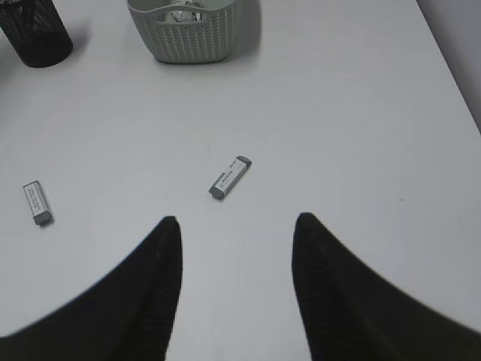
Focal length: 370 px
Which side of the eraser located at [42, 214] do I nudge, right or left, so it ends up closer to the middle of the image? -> left
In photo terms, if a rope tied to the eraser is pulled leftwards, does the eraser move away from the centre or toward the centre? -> away from the centre
